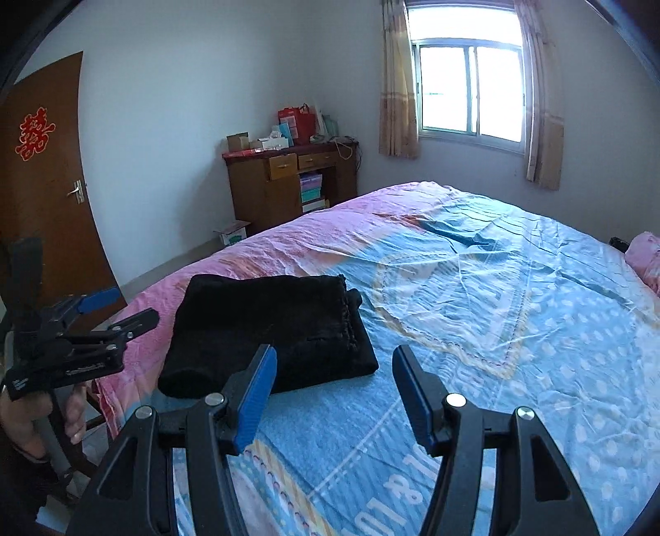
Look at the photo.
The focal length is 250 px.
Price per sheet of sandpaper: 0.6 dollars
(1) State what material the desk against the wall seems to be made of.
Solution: Wood
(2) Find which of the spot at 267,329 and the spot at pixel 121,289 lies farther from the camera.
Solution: the spot at pixel 121,289
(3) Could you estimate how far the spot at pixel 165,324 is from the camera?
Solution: roughly 0.39 m
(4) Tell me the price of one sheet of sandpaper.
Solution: One sheet of sandpaper costs 0.6 dollars.
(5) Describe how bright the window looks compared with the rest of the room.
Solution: Much brighter, overexposed
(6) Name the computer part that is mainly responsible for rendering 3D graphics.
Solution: The graphics card (GPU)
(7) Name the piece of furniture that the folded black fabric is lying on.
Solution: A bed
